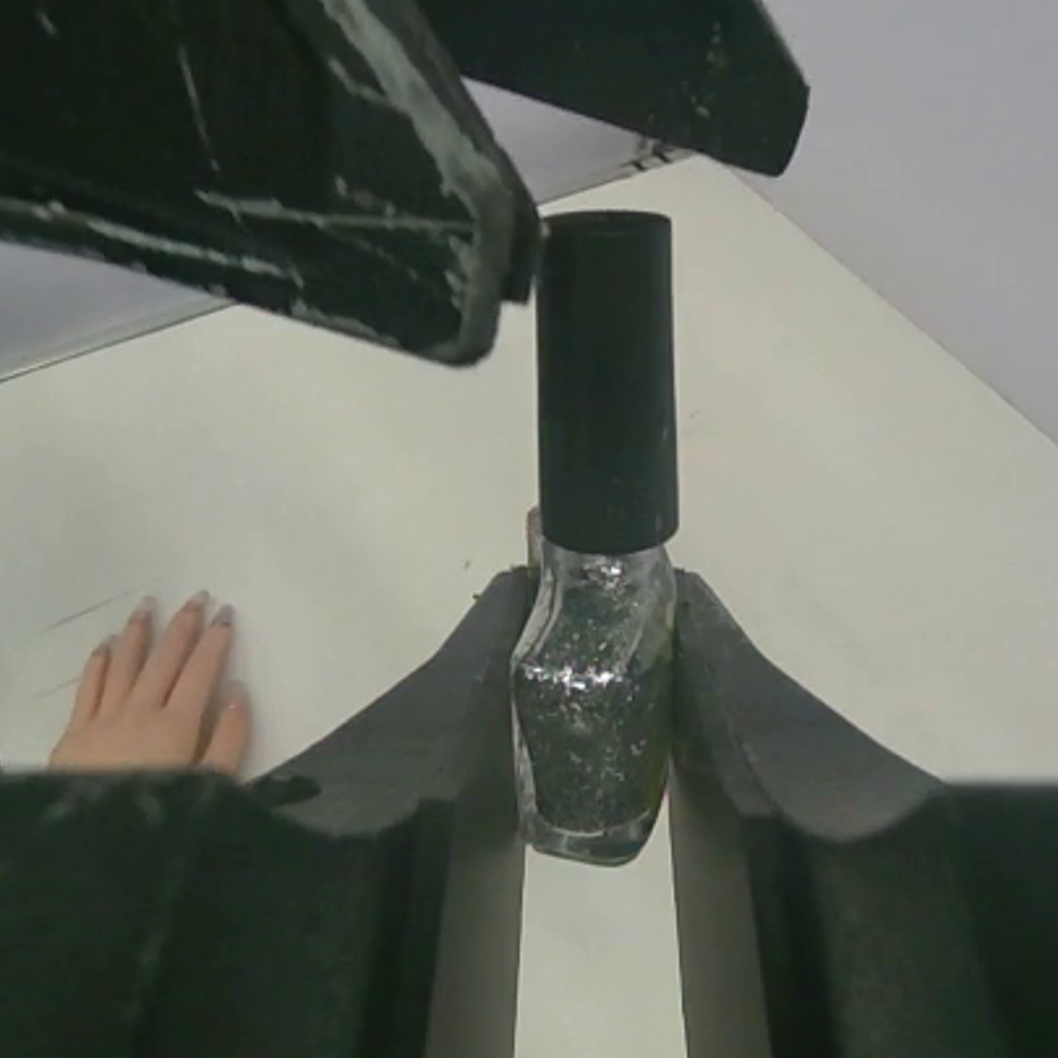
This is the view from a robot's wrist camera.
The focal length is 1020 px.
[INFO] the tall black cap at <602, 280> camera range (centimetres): 11
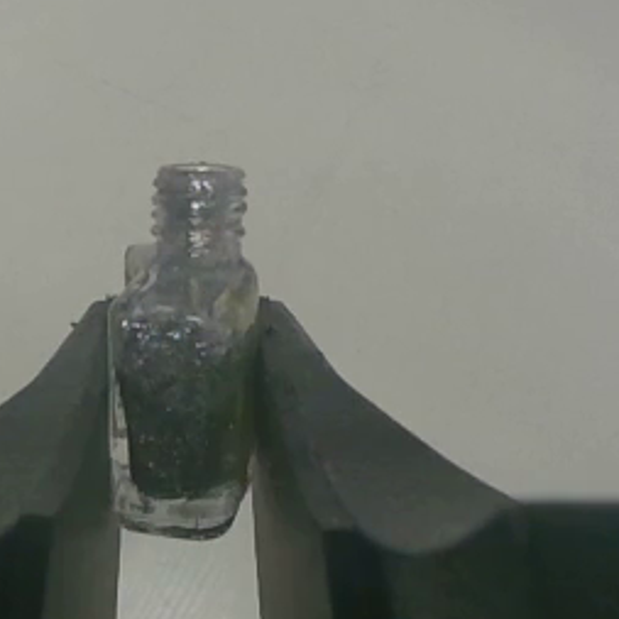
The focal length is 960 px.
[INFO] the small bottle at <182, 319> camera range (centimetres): 12
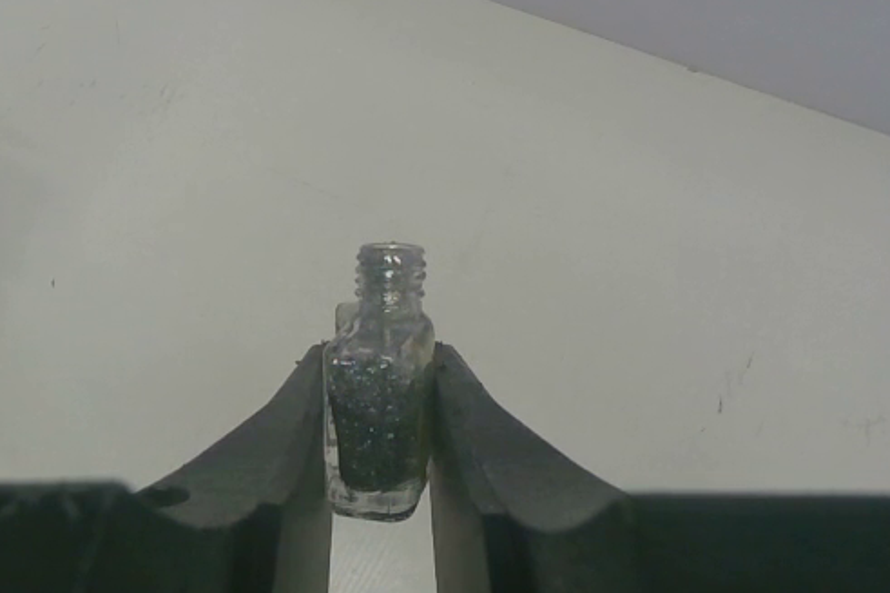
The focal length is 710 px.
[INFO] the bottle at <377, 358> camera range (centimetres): 12
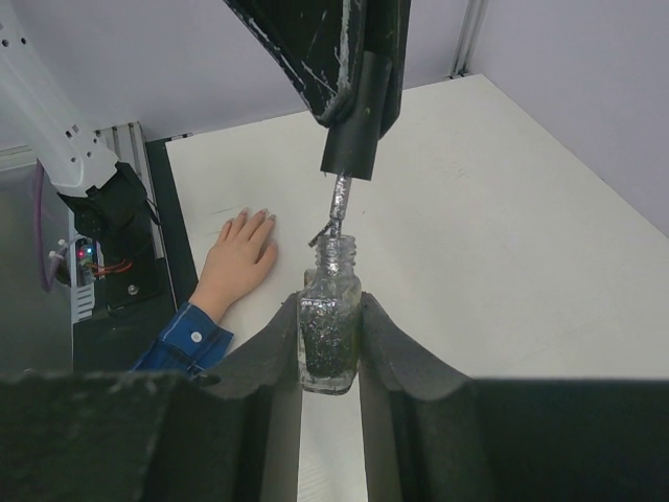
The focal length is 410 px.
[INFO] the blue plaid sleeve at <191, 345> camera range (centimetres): 45
